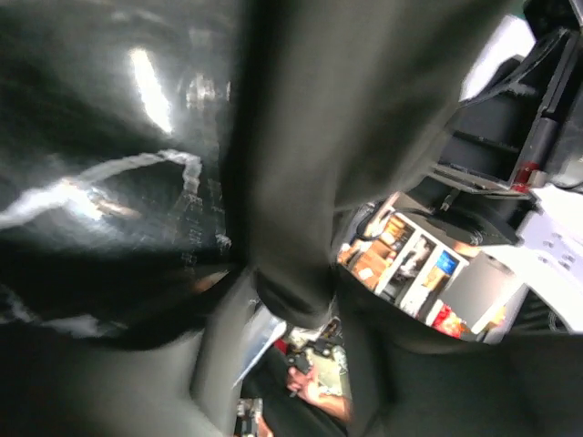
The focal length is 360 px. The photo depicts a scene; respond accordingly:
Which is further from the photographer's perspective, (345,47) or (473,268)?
(473,268)

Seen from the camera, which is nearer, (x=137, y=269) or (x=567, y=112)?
(x=137, y=269)

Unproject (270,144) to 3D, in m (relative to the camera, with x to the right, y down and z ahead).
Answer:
(-0.005, -0.018, 0.084)

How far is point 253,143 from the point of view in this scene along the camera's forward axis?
82 mm

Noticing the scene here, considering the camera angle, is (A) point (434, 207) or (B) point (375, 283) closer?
(A) point (434, 207)

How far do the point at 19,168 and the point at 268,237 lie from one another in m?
0.081

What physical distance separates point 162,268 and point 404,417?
0.209 feet

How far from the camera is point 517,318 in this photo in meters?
4.236

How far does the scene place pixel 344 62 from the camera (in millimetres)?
83

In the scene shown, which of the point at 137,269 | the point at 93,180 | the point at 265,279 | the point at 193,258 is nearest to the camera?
the point at 93,180

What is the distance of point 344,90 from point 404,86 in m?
0.031

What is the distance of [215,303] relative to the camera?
3.71 inches

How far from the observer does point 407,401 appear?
0.221 feet

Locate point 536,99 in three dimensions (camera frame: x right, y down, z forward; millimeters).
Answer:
(151, -75, 216)

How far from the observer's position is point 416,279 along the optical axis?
399.9 centimetres

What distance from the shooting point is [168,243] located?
82 millimetres

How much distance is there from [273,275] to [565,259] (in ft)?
1.305

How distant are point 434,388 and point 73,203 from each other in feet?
0.211

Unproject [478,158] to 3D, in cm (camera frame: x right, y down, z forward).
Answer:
(12.1, -4.1, 23.0)

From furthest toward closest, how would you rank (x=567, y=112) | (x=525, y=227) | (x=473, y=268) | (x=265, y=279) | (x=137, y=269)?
1. (x=473, y=268)
2. (x=525, y=227)
3. (x=567, y=112)
4. (x=265, y=279)
5. (x=137, y=269)

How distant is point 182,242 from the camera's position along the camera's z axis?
89 mm

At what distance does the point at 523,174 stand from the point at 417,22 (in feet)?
0.560

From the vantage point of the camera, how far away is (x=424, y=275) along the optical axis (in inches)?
157.81
